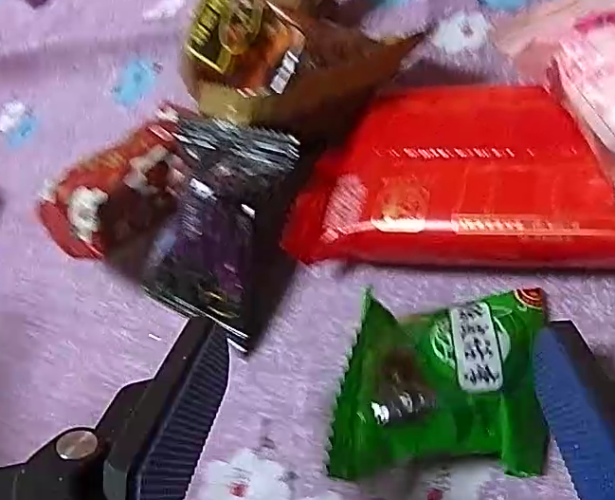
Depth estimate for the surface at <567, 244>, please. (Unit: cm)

12.5

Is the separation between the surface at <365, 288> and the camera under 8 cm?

No

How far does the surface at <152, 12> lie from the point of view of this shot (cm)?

28.9

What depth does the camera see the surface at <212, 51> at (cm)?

18.9

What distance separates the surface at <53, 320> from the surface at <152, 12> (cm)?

17.3

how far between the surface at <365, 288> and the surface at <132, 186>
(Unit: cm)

9.0

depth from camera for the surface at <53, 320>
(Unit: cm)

21.1

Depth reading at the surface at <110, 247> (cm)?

19.4

